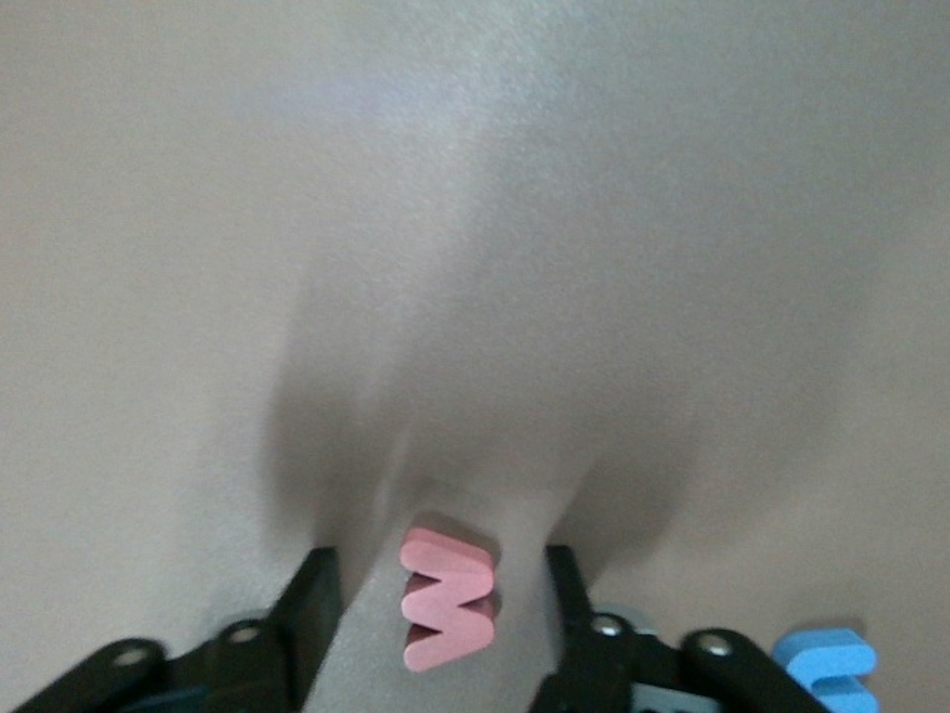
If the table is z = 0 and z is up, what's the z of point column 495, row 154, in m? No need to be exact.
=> 0.00 m
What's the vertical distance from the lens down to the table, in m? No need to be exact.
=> 0.15 m
